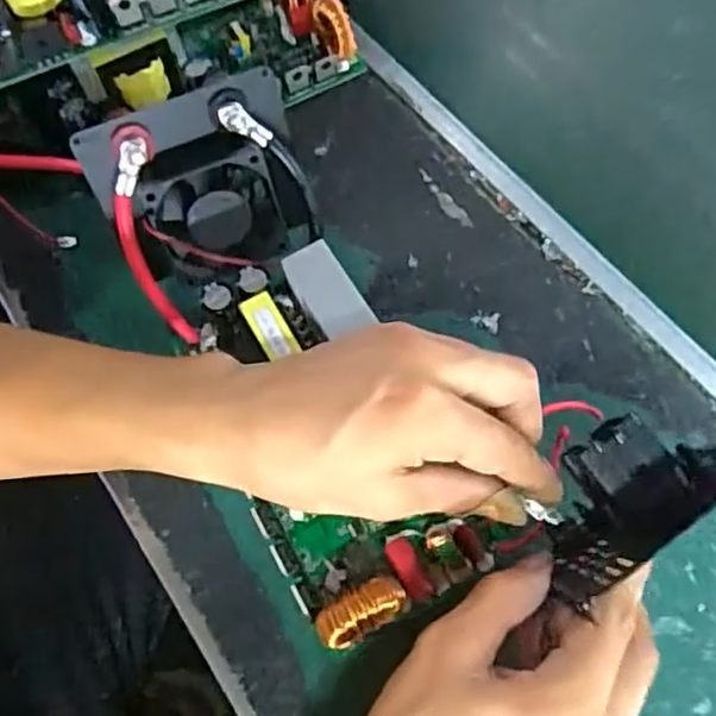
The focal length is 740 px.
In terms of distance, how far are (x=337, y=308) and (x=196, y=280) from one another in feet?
0.250

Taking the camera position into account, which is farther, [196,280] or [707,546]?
[196,280]

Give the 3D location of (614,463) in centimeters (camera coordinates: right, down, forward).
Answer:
(10.0, 4.1, 28.9)

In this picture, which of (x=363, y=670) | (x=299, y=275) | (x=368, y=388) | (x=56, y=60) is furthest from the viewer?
(x=56, y=60)

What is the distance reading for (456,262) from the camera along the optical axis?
415 mm

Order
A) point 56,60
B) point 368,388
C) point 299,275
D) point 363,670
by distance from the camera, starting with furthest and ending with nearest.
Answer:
1. point 56,60
2. point 299,275
3. point 363,670
4. point 368,388

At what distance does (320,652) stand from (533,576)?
107mm

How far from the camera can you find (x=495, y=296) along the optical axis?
40.4 centimetres

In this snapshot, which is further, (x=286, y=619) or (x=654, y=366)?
(x=654, y=366)

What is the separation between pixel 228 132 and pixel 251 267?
0.066m

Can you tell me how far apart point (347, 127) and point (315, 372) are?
23.9 cm

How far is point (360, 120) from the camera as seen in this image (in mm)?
472

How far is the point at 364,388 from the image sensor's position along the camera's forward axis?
27.0cm

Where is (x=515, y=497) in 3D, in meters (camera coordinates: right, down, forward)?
(0.064, 0.057, 0.302)

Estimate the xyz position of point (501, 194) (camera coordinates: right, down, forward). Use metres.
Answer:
(0.085, -0.097, 0.440)

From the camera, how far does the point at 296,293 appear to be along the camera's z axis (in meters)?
0.362

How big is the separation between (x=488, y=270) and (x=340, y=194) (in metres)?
0.103

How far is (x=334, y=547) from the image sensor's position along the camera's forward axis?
34.8 centimetres

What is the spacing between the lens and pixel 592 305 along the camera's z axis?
401 millimetres

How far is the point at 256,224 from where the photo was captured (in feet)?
1.222

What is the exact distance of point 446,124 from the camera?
0.466 metres

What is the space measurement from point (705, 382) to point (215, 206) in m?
0.264
